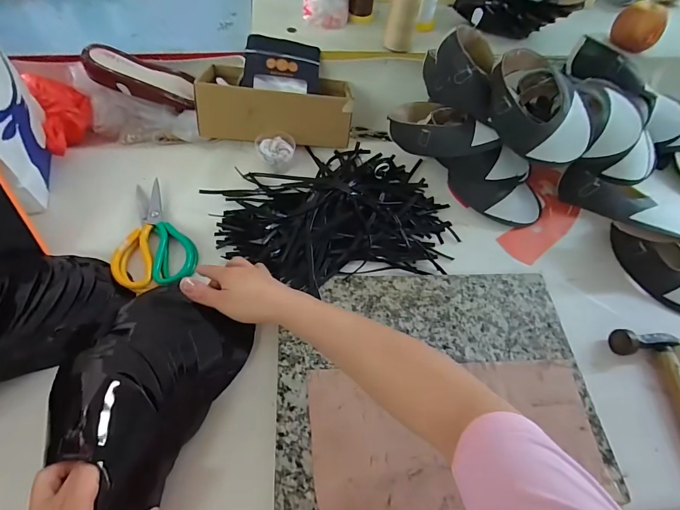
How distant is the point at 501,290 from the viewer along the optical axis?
1.719 ft

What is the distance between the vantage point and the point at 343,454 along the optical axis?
397mm

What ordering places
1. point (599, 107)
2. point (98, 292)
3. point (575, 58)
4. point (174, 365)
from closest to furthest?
point (174, 365)
point (98, 292)
point (599, 107)
point (575, 58)

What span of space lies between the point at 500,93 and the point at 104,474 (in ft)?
2.131

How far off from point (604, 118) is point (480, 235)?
254 millimetres

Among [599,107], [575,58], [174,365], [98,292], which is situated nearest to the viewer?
[174,365]

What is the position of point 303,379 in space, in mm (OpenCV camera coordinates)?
(-43, 148, 436)

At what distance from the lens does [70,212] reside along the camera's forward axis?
1.810 feet

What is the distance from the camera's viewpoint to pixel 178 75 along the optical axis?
69.0cm

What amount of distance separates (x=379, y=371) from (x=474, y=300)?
0.227 m

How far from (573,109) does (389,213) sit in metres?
0.308

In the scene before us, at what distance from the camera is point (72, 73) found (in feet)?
2.165

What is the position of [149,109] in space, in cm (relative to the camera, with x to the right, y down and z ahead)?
(-35.4, -27.0, 67.7)

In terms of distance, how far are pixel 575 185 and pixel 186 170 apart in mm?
636

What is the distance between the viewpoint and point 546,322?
50.0 centimetres

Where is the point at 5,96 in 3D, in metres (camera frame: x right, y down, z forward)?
(-0.451, -0.215, 0.489)

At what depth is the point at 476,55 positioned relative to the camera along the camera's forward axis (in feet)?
1.910

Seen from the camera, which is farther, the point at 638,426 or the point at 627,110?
the point at 627,110

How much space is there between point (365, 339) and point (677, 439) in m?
0.432

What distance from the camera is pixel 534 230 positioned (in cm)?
60.6

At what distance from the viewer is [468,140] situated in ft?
1.880

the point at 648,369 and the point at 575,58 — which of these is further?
the point at 575,58

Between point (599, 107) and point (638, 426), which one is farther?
point (599, 107)
